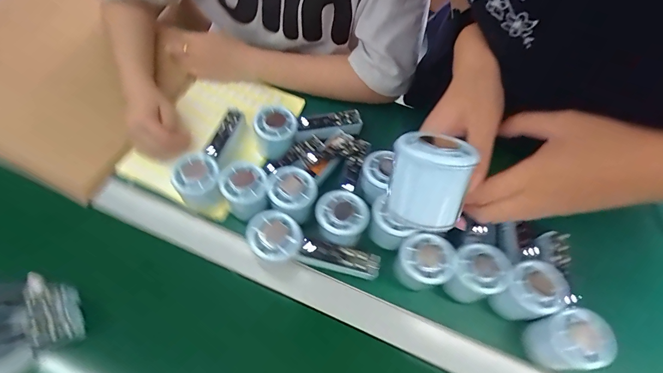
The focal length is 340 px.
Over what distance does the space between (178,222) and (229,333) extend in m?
0.221

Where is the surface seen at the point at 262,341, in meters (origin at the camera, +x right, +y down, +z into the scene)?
(-0.126, 0.282, 0.625)

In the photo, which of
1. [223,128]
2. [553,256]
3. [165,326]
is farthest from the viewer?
[165,326]

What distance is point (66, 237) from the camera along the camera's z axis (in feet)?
2.645

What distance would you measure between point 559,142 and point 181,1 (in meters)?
0.621

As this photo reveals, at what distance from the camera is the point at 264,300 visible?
2.056 ft

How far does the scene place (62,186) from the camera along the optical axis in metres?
1.013

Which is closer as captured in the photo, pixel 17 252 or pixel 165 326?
pixel 165 326

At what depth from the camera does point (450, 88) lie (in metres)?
0.319

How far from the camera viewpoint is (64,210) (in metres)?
0.765

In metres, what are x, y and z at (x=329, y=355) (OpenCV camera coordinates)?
(-0.004, 0.325, 0.657)

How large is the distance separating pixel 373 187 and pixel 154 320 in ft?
1.295

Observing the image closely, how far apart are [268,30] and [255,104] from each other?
0.397 feet

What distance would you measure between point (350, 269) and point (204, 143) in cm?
25.8

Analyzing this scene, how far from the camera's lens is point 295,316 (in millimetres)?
652

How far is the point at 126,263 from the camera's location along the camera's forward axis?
0.996 metres

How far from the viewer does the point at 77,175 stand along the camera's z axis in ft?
3.375

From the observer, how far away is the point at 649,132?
9.74 inches

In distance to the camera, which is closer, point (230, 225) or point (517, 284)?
point (517, 284)

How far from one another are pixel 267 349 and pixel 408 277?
13.48 inches

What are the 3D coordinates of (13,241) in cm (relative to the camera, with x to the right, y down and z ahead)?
(-65.4, 11.4, 70.4)

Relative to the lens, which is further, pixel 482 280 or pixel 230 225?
pixel 230 225

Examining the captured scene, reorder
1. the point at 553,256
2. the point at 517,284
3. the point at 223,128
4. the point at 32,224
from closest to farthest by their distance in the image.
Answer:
the point at 517,284 → the point at 553,256 → the point at 223,128 → the point at 32,224
